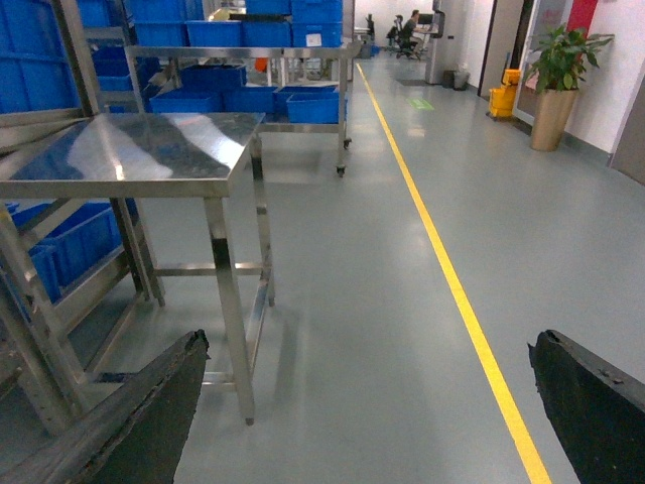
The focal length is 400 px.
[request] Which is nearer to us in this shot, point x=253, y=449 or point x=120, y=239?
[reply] Point x=253, y=449.
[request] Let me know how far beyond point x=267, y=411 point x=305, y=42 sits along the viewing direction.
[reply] 5.0 ft.
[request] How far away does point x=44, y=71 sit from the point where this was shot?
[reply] 3.9 ft.
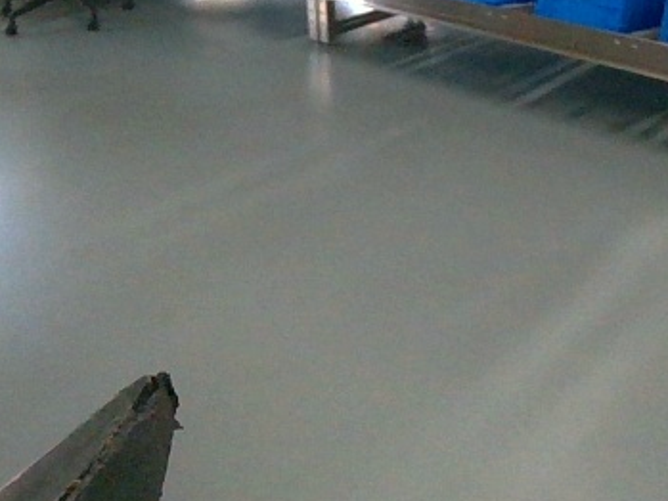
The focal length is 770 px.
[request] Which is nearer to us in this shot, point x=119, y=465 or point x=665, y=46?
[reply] Point x=119, y=465.
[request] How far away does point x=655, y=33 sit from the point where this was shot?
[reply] 7.3 ft.
